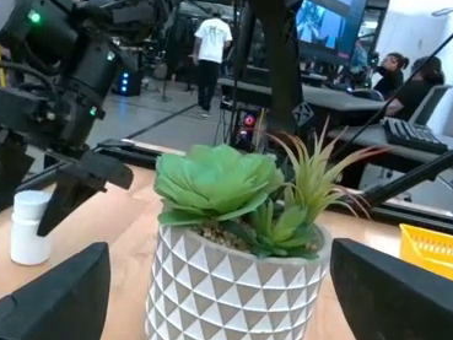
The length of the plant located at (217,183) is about 4 inches.
